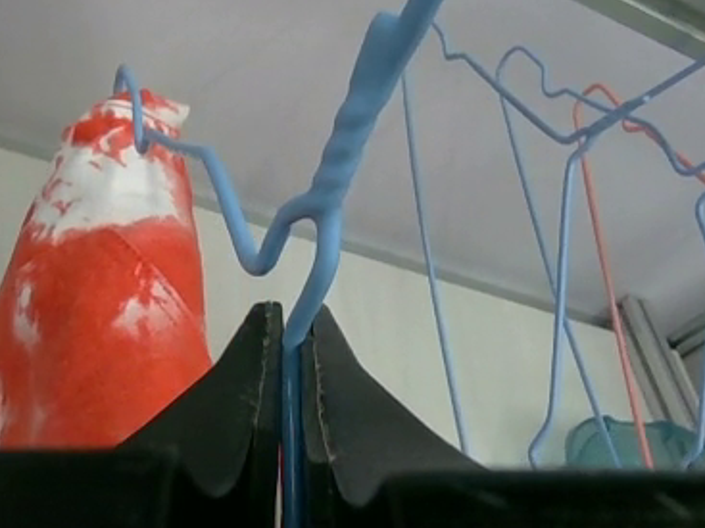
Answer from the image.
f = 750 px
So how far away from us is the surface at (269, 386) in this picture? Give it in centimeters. About 9.9 cm from the camera.
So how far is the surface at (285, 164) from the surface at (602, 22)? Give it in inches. Around 13.2 in.
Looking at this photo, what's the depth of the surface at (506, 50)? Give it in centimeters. Around 71.2 cm.
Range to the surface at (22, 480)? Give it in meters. The depth is 0.032 m.
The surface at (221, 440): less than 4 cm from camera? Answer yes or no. No
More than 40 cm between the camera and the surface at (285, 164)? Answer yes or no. Yes
